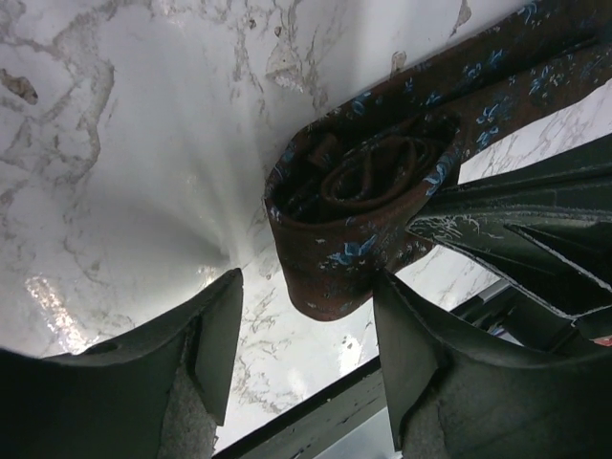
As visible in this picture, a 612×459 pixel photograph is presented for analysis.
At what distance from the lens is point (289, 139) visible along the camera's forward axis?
0.435 ft

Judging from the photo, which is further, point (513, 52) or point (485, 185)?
point (513, 52)

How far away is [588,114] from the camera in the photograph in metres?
0.274

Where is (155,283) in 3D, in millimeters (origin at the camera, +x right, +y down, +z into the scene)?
(-57, 19, 137)

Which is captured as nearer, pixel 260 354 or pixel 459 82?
pixel 459 82

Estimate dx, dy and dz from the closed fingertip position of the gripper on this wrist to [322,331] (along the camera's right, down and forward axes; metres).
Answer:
(0.009, 0.045, 0.089)

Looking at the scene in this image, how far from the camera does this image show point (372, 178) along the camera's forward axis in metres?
0.127

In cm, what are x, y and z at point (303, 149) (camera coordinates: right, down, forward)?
(-0.3, -2.8, 13.0)

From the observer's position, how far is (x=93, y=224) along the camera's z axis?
110 mm

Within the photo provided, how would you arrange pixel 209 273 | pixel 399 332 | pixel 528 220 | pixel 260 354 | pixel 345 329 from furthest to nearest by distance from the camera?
pixel 345 329 → pixel 260 354 → pixel 209 273 → pixel 528 220 → pixel 399 332

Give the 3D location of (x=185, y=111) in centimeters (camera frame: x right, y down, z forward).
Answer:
(-3.6, -3.4, 10.6)

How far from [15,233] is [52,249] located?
1.0 centimetres

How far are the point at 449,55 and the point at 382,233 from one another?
8.2cm

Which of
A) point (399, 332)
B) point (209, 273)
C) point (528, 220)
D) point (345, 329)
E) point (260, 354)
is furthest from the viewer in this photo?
point (345, 329)

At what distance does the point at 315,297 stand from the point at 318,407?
0.222m

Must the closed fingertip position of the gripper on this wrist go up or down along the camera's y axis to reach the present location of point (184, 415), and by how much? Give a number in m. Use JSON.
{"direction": "down", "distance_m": 0.021}

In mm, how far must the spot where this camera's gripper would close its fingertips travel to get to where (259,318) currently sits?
53

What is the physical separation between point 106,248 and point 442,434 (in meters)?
0.106

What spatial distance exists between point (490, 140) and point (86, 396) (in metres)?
0.195

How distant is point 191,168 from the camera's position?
0.118 meters

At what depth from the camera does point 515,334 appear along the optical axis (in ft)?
1.479

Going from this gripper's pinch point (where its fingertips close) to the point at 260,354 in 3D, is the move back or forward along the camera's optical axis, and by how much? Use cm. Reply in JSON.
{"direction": "forward", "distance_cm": 6.2}

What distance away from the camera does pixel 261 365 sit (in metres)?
0.220

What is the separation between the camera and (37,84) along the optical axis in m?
0.083

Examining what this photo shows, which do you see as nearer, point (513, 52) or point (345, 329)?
point (513, 52)

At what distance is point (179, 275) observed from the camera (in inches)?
5.56

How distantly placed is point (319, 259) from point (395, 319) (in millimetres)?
29
